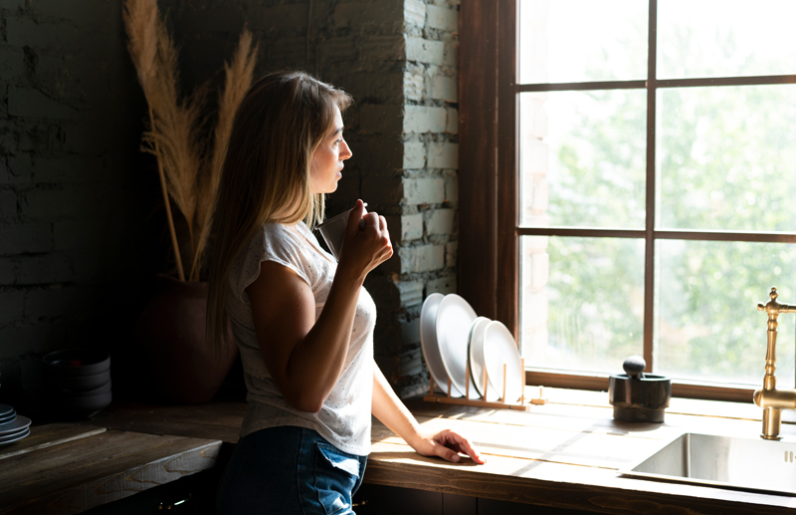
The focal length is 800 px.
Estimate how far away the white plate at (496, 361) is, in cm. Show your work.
Edges: (498, 321), (506, 403)
True size ≈ 24.6 cm
Size in the image = sqrt((506 - 498)^2 + (403 - 321)^2) = 82 px
Distance from the camera = focal length * true size / size in the image = 800 * 24.6 / 82 = 240.0 cm
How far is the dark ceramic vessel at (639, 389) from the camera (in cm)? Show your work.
Edges: (638, 355), (638, 421)
True size ≈ 17.4 cm
Size in the image = 421 - 355 = 66 px
Distance from the camera = focal length * true size / size in the image = 800 * 17.4 / 66 = 210.9 cm
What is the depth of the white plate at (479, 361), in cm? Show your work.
Edges: (478, 317), (490, 400)
True size ≈ 24.0 cm
Size in the image = sqrt((490 - 478)^2 + (400 - 317)^2) = 84 px
Distance from the camera = focal length * true size / size in the image = 800 * 24.0 / 84 = 228.6 cm
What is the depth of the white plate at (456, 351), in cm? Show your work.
Edges: (466, 301), (452, 396)
True size ≈ 28.6 cm
Size in the image = sqrt((466 - 452)^2 + (396 - 301)^2) = 96 px
Distance from the camera = focal length * true size / size in the image = 800 * 28.6 / 96 = 238.3 cm
